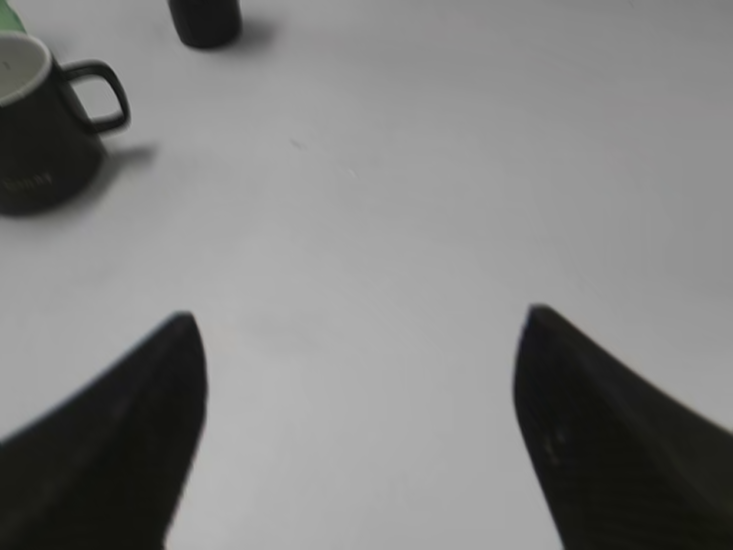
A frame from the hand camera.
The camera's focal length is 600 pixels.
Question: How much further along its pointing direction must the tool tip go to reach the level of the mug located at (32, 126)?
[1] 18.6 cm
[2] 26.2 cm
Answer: 2

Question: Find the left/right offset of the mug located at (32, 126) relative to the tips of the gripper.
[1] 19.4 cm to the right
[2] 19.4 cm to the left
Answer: 2

